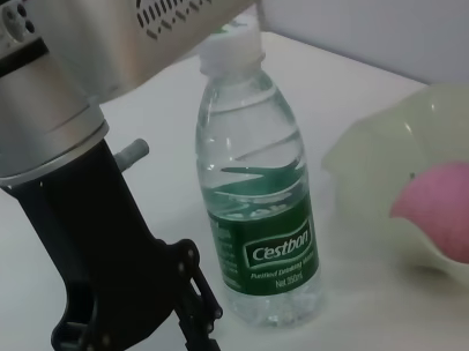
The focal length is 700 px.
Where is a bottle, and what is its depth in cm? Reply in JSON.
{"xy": [258, 217], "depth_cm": 37.8}
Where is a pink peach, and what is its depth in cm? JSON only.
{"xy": [456, 209], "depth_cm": 39.3}
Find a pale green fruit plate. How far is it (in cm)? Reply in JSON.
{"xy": [367, 158], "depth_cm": 47.7}
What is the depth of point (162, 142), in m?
0.687
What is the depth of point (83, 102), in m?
0.270
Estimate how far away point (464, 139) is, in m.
0.500
